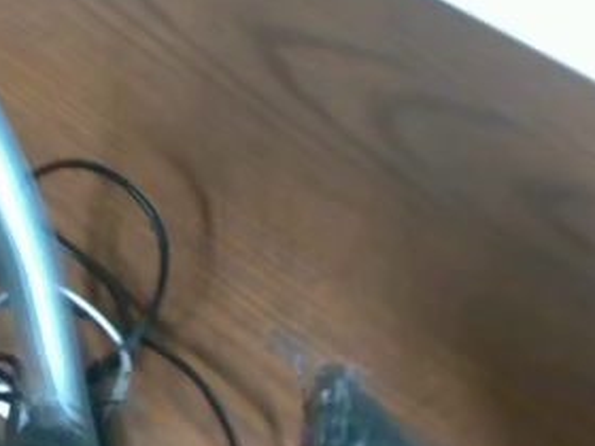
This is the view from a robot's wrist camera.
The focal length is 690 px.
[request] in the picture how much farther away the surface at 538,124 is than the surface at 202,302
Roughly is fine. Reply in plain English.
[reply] How much farther the surface at 538,124 is than the surface at 202,302 from the camera: 93 millimeters.
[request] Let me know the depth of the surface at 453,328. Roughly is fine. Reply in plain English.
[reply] In camera coordinates, the surface at 453,328 has a depth of 411 millimeters.
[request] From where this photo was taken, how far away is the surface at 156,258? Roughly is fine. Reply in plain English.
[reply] The camera is separated from the surface at 156,258 by 389 millimeters.
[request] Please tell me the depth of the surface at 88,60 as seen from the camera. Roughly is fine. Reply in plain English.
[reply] Measured from the camera, the surface at 88,60 is 427 millimeters away.
